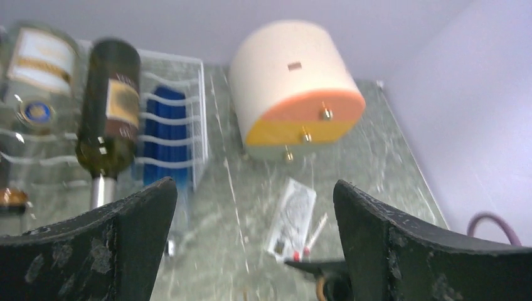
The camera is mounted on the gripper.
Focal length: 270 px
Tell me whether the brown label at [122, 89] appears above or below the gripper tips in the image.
above
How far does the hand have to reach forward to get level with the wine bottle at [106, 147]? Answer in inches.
5.5 inches
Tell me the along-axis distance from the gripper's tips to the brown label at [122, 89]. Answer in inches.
8.9 inches
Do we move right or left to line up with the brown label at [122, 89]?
left
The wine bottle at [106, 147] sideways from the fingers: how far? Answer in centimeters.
left: 20.0 centimeters
